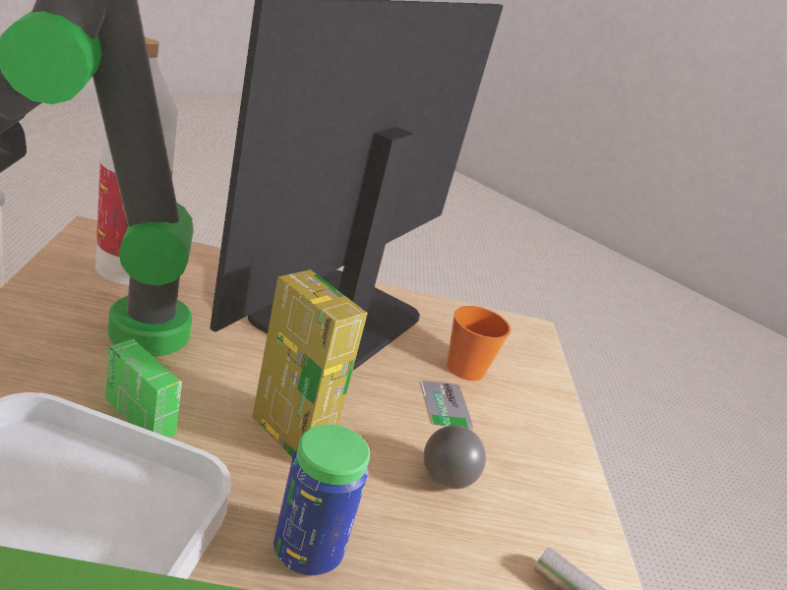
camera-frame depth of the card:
89.4 cm
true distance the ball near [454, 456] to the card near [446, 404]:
16.7 cm
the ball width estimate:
6.4 cm
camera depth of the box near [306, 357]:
69.8 cm
